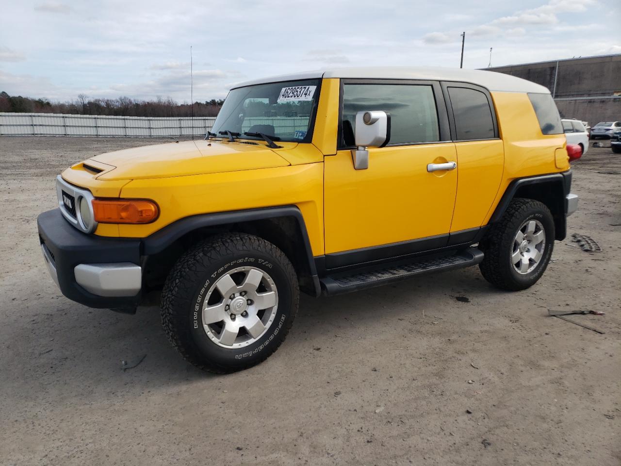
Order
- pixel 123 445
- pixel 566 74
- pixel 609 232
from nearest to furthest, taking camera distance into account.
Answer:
pixel 123 445 → pixel 609 232 → pixel 566 74

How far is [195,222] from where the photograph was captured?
2.83 m

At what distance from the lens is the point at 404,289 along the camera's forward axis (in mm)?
4750

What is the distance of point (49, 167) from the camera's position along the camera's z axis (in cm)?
1504

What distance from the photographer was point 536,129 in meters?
4.46

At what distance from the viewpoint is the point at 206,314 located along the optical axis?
9.77 ft

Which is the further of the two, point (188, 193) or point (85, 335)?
point (85, 335)

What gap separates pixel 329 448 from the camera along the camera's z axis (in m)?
2.45

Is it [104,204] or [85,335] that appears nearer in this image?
[104,204]

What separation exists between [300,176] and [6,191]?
31.9 ft

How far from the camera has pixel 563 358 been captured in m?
3.34

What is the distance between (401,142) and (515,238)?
1.64 metres

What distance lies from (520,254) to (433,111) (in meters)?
1.72

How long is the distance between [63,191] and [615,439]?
381 cm

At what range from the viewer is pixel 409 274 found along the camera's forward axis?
3.77 meters

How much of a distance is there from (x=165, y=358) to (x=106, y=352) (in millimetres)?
474

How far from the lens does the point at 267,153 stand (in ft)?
10.5

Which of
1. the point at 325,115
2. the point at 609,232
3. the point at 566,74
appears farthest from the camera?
the point at 566,74

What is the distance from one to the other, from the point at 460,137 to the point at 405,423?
2399 mm

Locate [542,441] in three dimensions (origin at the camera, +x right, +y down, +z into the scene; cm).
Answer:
(123, 110, 247)

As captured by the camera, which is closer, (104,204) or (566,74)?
(104,204)

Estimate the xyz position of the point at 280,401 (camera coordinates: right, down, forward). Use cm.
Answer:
(-19, 103, 287)

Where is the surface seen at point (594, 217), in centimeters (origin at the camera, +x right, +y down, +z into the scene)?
(484, -26, 801)
